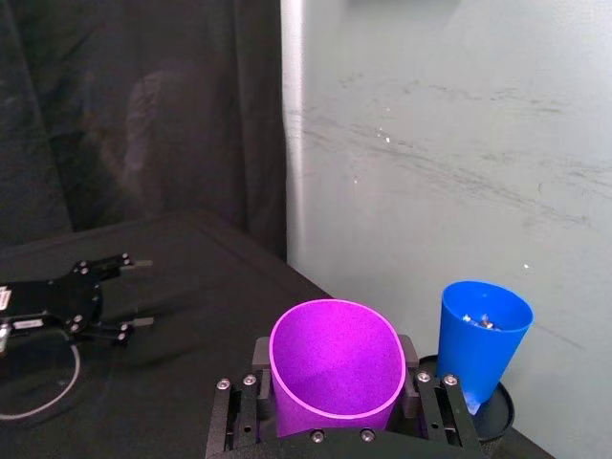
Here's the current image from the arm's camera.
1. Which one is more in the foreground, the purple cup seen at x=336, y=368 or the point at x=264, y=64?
the purple cup seen at x=336, y=368
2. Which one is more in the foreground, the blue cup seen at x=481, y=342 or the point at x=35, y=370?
the blue cup seen at x=481, y=342
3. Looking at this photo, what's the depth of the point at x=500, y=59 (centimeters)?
55.0 cm
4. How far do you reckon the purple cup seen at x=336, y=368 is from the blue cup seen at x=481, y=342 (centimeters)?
14.0 cm
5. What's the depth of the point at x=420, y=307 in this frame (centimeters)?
80.4 cm
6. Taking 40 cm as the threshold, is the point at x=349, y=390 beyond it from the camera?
no
